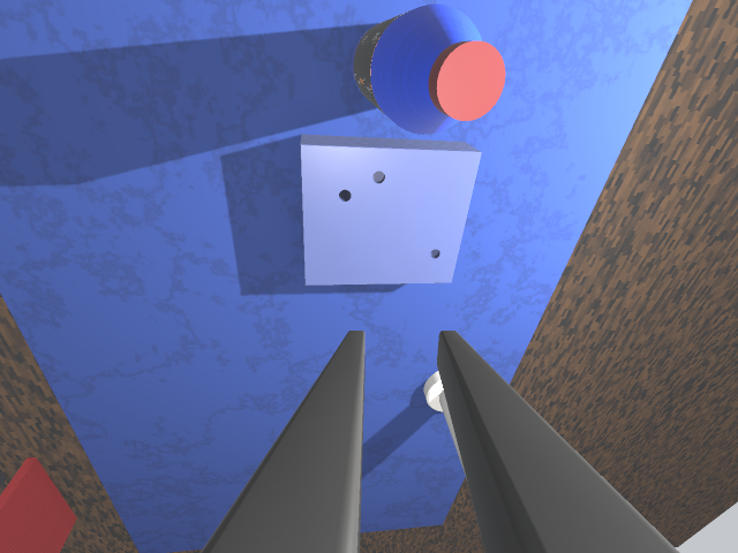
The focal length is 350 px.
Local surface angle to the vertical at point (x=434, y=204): 90 degrees
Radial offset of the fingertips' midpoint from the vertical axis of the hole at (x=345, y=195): 3 cm
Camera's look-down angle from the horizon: 56 degrees
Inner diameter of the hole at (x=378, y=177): 1 cm
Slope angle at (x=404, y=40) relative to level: 65 degrees
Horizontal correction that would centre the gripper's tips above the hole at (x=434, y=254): 13 cm
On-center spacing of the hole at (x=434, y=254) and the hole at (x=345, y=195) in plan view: 12 cm
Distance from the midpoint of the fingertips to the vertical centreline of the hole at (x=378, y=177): 3 cm
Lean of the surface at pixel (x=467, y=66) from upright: 90 degrees
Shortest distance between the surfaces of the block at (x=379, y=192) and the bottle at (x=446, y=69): 3 cm
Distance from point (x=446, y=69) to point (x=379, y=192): 19 cm
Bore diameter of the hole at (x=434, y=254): 1 cm
